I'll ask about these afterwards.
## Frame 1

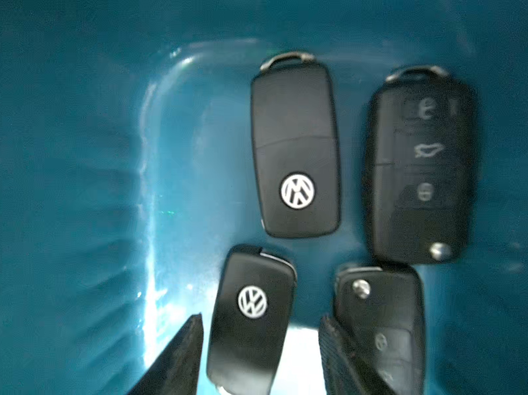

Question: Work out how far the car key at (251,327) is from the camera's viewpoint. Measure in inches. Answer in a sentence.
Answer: That's 3.6 inches.

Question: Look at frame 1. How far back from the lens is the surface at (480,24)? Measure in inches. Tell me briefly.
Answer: Approximately 2.7 inches.

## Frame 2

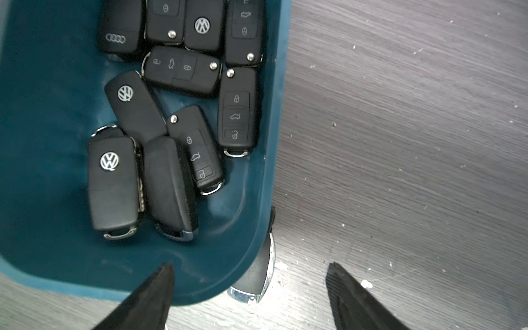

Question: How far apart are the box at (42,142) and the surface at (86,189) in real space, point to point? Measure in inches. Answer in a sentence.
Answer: They're about 1.6 inches apart.

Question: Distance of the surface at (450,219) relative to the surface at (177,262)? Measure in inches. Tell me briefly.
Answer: About 8.6 inches, straight-line.

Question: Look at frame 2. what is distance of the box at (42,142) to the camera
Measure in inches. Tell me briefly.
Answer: About 4.7 inches from the camera.

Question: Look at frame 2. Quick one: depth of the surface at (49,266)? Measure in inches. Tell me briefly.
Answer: Close to 3.7 inches.

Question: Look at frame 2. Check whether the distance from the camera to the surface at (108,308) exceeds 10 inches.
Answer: no

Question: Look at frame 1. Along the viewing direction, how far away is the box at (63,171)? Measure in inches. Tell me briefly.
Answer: Depth: 3.1 inches.

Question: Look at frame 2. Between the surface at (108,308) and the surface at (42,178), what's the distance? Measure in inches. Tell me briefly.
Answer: ~4.4 inches

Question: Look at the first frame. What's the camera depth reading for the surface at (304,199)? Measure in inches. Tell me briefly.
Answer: Estimated at 3.2 inches.

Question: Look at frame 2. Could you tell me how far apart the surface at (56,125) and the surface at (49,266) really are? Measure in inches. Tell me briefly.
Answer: Roughly 3.4 inches in a straight line.

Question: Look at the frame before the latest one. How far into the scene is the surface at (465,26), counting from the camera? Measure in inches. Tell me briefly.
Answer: About 2.8 inches.

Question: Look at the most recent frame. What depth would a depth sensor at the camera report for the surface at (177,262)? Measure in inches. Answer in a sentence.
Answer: The camera is 4.6 inches from the surface at (177,262).

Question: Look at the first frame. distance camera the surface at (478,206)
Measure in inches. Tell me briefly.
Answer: Maybe 3.0 inches.

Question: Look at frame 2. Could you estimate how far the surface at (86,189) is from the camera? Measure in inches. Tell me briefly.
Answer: Approximately 5.6 inches.

